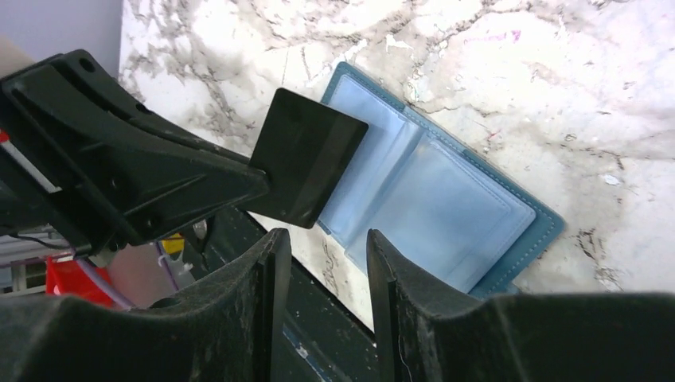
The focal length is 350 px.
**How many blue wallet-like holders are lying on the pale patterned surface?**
One

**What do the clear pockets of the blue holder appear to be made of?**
Transparent plastic

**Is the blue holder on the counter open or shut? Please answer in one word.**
Open

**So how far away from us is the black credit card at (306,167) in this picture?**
20.4cm

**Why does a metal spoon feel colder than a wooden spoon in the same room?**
Metal conducts heat away from the hand faster than wood does.

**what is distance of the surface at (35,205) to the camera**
16.4cm

